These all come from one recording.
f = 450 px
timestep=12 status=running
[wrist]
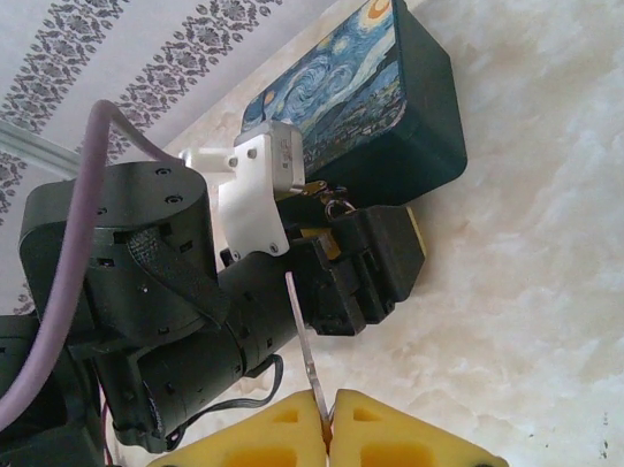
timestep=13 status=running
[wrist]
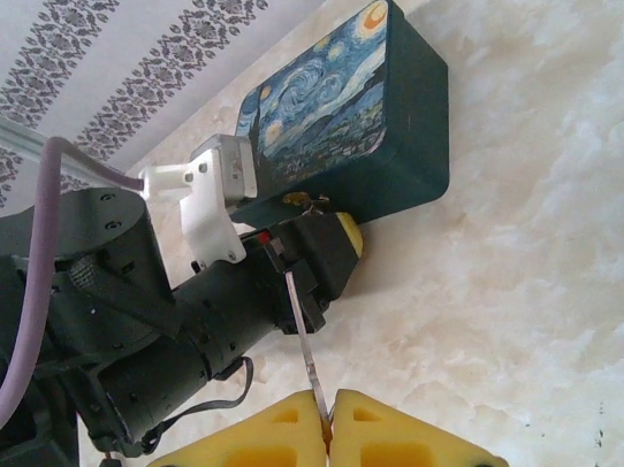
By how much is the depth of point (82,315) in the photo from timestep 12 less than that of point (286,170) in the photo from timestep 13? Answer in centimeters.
15cm
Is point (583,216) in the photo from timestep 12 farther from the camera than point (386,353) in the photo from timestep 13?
nope
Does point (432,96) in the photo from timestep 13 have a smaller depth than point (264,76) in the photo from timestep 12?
yep
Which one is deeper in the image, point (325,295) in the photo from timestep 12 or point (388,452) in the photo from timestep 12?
point (325,295) in the photo from timestep 12
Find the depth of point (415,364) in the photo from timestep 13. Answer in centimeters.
approx. 28cm
